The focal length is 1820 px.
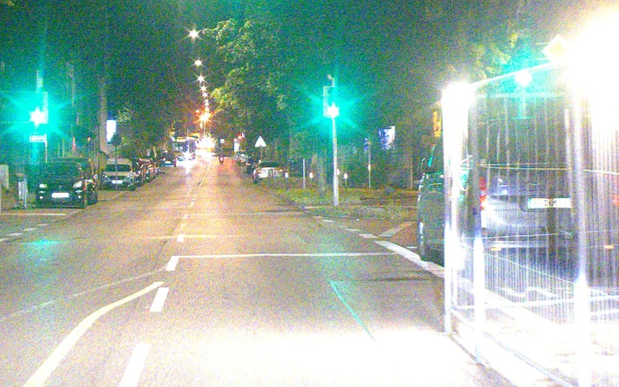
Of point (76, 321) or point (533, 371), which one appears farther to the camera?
point (76, 321)

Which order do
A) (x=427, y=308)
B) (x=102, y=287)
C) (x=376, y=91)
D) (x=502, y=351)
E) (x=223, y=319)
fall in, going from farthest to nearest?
(x=376, y=91)
(x=102, y=287)
(x=427, y=308)
(x=223, y=319)
(x=502, y=351)

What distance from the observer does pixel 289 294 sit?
20.0 metres

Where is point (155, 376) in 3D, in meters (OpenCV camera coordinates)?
(-1.06, 1.26, 12.53)

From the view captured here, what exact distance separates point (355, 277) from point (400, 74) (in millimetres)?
37158

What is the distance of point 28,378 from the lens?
12.7 metres

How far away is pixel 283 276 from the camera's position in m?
22.5

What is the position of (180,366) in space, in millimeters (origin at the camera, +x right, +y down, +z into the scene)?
(-933, 1243, 13178)

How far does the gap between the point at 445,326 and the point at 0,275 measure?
30.9ft

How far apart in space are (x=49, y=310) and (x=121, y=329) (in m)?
2.55

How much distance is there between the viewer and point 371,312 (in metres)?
17.4

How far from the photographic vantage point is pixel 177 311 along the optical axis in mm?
17827

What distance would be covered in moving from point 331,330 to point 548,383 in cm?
413

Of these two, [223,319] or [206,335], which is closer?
[206,335]

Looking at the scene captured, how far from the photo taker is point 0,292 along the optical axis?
20.9 m

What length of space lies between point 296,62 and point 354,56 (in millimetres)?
2418

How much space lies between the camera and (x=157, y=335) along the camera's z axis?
15.5m

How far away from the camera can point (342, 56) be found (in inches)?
2229

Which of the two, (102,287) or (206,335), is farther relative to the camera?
(102,287)

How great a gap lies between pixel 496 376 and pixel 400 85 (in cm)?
4723

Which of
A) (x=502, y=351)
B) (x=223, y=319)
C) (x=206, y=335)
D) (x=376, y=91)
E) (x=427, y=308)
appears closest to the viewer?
(x=502, y=351)

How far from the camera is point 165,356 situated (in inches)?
539

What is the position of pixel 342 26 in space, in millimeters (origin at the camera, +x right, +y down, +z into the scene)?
(1046, -5230, 57524)
